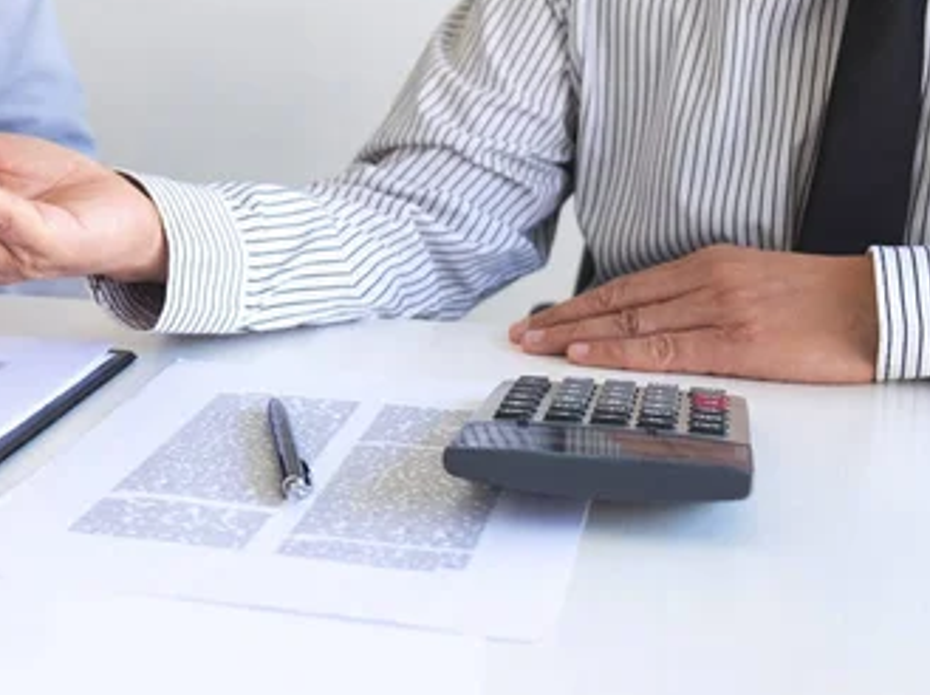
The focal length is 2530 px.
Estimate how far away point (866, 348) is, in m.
1.21
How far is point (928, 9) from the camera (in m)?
1.37
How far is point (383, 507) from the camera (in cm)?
102.0
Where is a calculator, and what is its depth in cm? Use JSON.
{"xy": [609, 442], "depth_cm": 101.9}
